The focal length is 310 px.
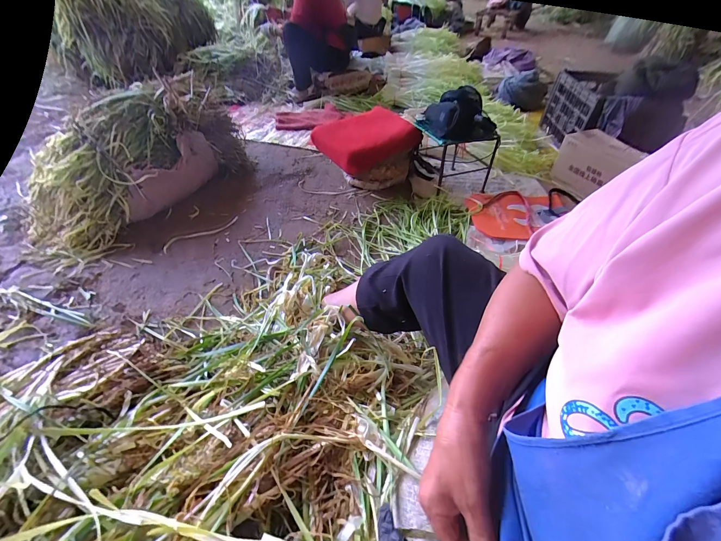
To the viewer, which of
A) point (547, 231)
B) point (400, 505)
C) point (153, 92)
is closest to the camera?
point (547, 231)

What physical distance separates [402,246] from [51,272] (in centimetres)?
113.1

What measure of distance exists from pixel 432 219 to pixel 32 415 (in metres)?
1.128

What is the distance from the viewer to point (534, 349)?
319 millimetres

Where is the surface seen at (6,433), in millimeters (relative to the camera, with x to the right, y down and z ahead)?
(-571, 263, 501)

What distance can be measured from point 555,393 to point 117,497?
58.7cm

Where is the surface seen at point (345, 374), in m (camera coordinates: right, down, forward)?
(-0.029, 0.206, 0.617)

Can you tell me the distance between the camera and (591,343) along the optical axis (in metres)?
0.206

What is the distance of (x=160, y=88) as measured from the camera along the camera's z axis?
1.187 m

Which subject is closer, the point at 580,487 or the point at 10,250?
the point at 580,487

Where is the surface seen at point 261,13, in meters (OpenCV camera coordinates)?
(-0.708, -1.834, 2.220)

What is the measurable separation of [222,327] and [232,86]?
2.034 metres

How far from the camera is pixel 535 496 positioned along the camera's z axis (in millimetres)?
212

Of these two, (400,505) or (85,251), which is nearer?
(400,505)

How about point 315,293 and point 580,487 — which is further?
point 315,293

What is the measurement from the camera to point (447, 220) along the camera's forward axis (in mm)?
1172

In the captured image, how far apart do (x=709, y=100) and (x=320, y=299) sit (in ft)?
7.330

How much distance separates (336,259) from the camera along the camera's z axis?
1.027 m

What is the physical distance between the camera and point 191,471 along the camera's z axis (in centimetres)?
43.2

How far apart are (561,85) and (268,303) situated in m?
2.059

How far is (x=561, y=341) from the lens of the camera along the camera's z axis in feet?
0.755

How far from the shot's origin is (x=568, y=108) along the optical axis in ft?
5.375

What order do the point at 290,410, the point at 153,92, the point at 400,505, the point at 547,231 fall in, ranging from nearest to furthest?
the point at 547,231 → the point at 400,505 → the point at 290,410 → the point at 153,92
